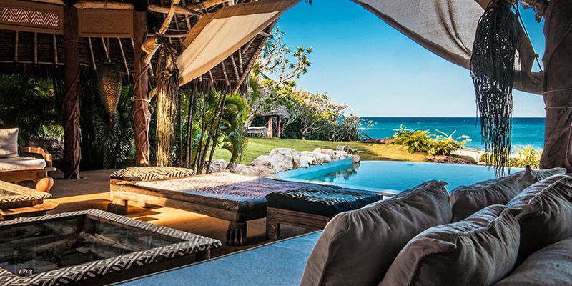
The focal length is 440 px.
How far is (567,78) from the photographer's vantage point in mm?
2053

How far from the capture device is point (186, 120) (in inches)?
311

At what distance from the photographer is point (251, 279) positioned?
65.1 inches

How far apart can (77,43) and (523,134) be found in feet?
61.4

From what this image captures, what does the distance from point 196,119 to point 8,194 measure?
4.59 meters

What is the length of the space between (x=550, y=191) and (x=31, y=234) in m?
2.60

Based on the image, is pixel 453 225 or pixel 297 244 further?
pixel 297 244

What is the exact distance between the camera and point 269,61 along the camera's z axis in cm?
1504

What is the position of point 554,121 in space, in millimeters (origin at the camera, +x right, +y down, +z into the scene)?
(1286, -101, 2121)

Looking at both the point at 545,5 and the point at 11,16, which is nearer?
the point at 545,5

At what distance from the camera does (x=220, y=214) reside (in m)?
3.29

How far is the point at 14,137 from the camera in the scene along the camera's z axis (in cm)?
543

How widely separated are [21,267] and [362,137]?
600 inches

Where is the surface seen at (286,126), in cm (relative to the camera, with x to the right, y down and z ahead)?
(1, -60, 1661)

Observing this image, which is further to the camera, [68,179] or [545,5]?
[68,179]

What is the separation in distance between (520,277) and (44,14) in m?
6.64

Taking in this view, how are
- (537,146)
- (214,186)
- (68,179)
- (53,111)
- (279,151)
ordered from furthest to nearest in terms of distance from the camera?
(537,146) > (279,151) > (53,111) > (68,179) > (214,186)

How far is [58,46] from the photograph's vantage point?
6.96 metres

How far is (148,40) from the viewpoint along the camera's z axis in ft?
17.7

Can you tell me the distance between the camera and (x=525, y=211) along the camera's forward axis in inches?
41.1

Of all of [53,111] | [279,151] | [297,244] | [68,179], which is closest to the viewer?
[297,244]

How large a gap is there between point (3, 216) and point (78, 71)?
3.85 m

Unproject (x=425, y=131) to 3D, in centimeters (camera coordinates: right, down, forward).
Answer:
(364, -29, 1152)
